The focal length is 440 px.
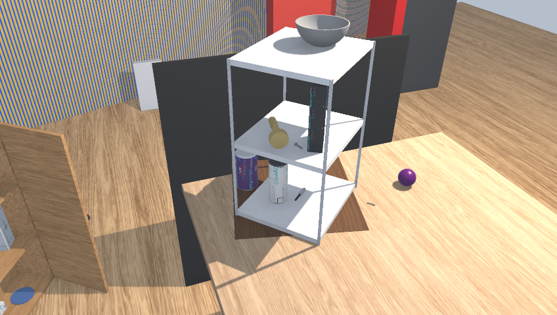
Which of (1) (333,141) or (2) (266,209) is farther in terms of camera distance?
(2) (266,209)

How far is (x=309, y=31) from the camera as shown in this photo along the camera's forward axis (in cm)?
101.6

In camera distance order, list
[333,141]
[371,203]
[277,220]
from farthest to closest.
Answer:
[371,203]
[277,220]
[333,141]

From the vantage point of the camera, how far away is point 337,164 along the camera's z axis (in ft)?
4.770

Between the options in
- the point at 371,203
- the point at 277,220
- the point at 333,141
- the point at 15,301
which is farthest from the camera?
the point at 15,301

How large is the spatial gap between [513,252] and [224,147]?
3.370ft

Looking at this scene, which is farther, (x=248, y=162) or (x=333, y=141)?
(x=248, y=162)

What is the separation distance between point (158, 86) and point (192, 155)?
0.304 m

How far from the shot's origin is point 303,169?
1.400m

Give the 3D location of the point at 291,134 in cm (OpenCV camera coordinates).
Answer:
(3.3, -6.1, 114.8)

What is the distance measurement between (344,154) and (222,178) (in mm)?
427

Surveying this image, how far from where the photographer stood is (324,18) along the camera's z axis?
43.86 inches

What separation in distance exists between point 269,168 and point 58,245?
119.8 centimetres

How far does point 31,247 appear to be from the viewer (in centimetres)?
193.1

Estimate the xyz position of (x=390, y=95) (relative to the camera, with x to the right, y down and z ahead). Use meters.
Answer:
(0.471, -0.261, 1.854)

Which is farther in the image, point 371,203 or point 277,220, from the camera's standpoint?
point 371,203

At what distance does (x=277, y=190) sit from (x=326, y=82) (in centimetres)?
41.7

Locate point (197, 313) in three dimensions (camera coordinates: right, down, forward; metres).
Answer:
(-0.346, 0.665, 1.881)

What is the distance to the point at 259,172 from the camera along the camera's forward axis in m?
1.411

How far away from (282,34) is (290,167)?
1.448ft

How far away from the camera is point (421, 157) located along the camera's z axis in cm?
149.5

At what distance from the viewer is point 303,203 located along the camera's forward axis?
4.125ft

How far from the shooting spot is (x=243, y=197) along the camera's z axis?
129.8 cm
